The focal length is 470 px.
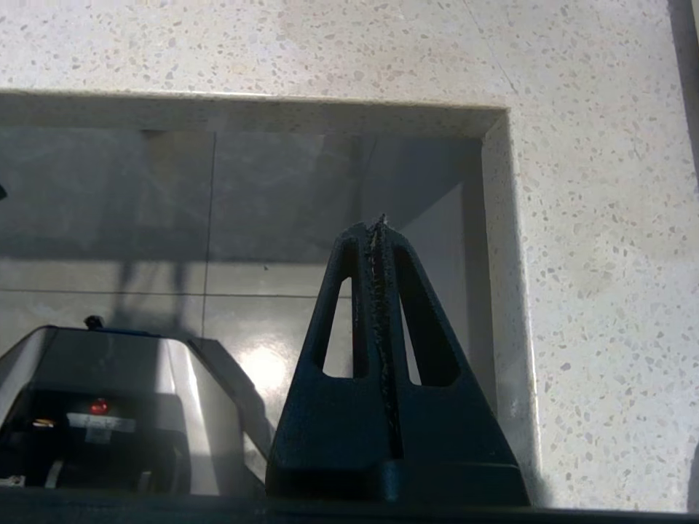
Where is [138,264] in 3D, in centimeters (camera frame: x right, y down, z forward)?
(-46.9, 0.5, 102.3)

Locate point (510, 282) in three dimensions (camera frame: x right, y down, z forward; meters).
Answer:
(0.080, 0.010, 0.240)

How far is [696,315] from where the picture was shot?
23.3 cm

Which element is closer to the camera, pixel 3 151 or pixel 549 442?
pixel 549 442

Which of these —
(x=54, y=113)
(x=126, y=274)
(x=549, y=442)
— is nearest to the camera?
(x=549, y=442)

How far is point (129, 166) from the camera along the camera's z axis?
3.521ft

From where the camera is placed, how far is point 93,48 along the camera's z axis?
0.23m

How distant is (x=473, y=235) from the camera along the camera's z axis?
35.0cm

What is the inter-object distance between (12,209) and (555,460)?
1195 mm

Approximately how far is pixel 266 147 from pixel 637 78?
0.95 metres

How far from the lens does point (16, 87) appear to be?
21.8cm

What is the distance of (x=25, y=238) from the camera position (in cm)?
101.0

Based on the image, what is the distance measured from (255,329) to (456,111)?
33.34 inches

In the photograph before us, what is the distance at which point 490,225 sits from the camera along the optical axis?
0.27 metres

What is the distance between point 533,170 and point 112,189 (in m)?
1.04

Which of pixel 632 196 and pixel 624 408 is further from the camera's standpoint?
pixel 632 196

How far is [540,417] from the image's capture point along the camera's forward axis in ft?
0.70

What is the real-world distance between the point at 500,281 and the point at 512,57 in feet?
0.38

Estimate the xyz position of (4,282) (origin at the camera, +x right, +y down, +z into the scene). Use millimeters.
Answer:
(-755, 44, 986)

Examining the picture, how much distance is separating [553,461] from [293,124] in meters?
0.20

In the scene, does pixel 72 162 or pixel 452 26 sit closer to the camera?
pixel 452 26

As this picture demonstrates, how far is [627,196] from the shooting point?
0.24m

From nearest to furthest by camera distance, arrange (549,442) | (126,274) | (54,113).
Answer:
1. (549,442)
2. (54,113)
3. (126,274)
